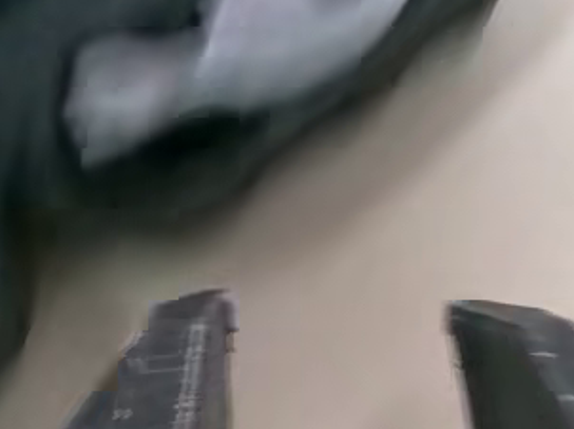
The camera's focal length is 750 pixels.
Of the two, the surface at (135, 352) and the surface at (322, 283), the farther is the surface at (322, 283).
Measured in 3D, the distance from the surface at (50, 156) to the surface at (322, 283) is 6.3 centimetres.
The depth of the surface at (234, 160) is 17.4 centimetres.
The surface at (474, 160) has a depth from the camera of 17.6 centimetres.
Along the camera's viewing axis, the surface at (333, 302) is 16.0 centimetres out.
